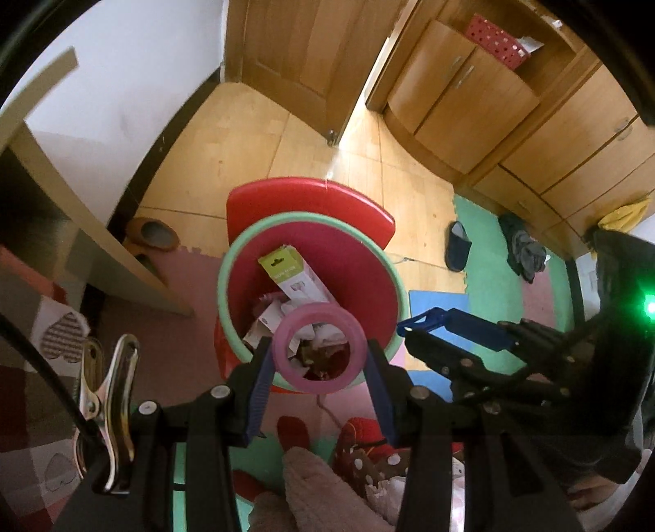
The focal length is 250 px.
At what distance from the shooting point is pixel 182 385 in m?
0.647

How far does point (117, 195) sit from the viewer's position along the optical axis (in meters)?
0.625

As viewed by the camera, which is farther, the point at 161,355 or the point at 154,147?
the point at 154,147

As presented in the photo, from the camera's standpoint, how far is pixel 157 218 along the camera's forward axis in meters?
0.780

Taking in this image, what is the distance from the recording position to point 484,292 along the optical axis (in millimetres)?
1026

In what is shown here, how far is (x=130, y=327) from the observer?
2.142ft

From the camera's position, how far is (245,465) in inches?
23.97

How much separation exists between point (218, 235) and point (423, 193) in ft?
3.134

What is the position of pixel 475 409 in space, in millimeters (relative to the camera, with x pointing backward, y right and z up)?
(-66, 56, -46)

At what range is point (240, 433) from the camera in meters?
0.064

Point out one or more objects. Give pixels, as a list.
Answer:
- pink ring [318, 347]

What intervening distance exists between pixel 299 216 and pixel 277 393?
1.896ft

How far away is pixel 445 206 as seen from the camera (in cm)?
112.6

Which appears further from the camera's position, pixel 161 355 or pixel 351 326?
pixel 161 355

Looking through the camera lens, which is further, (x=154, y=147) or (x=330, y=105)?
(x=330, y=105)

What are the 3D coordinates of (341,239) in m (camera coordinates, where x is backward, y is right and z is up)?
(-0.387, 0.039, 0.063)

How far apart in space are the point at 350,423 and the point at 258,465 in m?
0.328

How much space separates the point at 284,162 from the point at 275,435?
1028mm
